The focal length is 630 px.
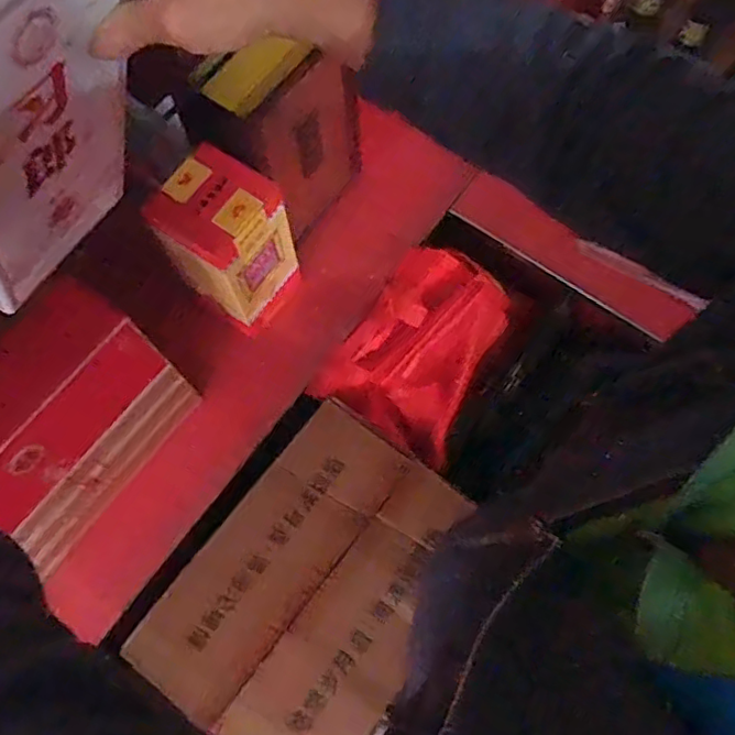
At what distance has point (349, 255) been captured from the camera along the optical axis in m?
0.953

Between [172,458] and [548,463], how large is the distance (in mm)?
535

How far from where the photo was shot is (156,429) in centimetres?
78.8

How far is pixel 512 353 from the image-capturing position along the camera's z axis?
37.28 inches

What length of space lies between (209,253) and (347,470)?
0.362 meters

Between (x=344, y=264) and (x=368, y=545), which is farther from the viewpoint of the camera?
(x=344, y=264)

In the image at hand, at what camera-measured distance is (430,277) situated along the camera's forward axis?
35.68 inches

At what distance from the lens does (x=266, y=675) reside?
810 mm

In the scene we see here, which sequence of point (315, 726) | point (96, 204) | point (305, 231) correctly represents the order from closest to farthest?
point (96, 204), point (315, 726), point (305, 231)

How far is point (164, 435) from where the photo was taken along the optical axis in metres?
0.824

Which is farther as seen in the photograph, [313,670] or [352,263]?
[352,263]

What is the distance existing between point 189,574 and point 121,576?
0.091 metres

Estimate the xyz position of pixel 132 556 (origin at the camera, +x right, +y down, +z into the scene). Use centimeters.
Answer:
(-31.7, 25.5, 85.7)

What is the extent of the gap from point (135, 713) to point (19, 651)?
48 mm

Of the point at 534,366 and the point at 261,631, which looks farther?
the point at 534,366

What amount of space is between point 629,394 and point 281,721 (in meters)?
0.644

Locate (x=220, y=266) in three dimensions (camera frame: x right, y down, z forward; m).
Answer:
(-0.166, -0.114, 0.715)

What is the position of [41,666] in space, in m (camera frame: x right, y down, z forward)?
(-0.120, 0.110, 0.234)

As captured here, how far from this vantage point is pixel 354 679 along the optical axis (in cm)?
81.3

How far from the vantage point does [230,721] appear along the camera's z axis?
30.70 inches

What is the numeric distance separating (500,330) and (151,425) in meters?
0.504

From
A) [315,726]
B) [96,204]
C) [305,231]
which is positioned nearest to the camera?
[96,204]

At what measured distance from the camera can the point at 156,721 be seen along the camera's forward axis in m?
0.239
